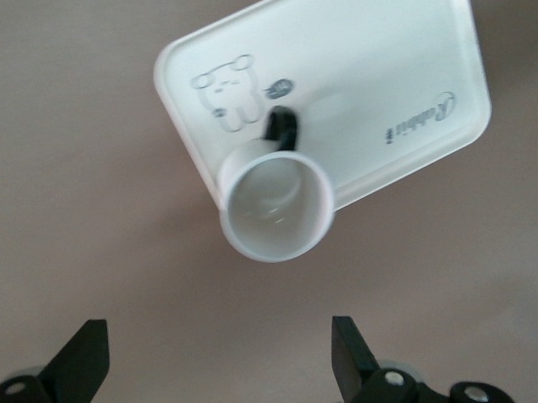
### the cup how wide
89 mm

